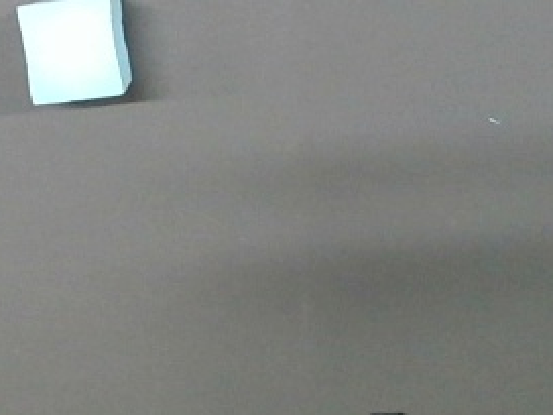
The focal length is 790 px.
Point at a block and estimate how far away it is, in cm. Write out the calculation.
Location: (74, 39)
Opposite edges: (28, 55), (124, 42)
Size in pixels = √((124 - 28)² + (55 - 42)²) = 97 px
Real size ≈ 6.1 cm
Distance = focal length × real size / size in pixels = 790 × 6.1 / 97 = 49.7 cm
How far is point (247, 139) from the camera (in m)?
0.561
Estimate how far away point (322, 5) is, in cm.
53.9
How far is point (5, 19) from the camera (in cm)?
54.4
